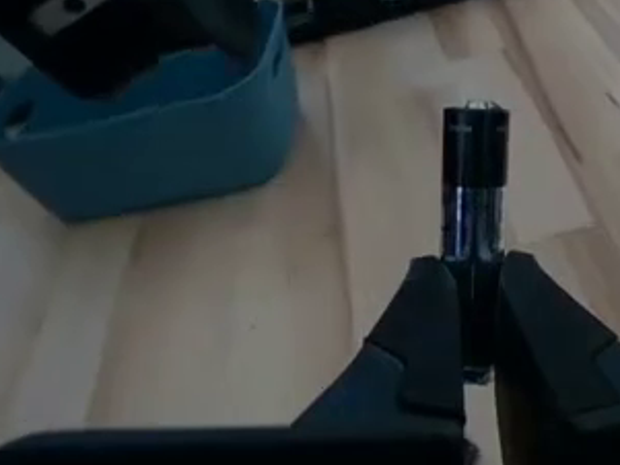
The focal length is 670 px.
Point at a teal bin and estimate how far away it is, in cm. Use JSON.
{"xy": [186, 138], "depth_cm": 40.9}
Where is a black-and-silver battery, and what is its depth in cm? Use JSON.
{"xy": [474, 177], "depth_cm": 10.2}
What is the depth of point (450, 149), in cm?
10.4
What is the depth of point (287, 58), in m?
0.464
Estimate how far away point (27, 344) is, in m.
0.378
